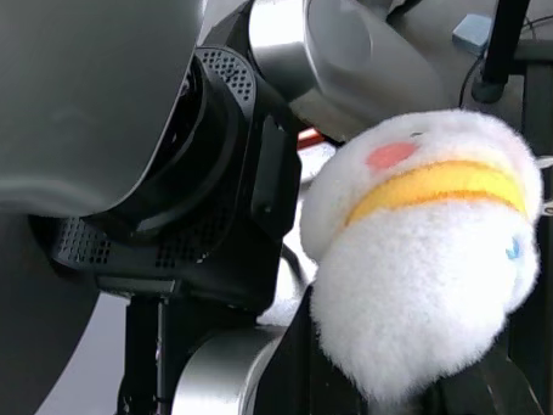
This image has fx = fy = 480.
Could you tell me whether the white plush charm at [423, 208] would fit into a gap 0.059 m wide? yep
